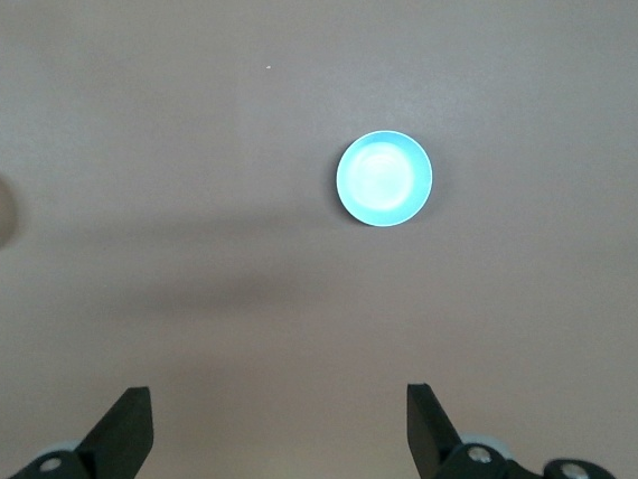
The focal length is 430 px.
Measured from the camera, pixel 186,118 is 57 cm away.
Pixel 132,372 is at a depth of 63 cm.
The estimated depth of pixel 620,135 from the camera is 57 cm.
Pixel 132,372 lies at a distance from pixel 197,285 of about 17 cm.
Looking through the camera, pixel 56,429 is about 65 cm away.
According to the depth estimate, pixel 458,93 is 56 cm from the camera.
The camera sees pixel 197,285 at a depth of 61 cm.
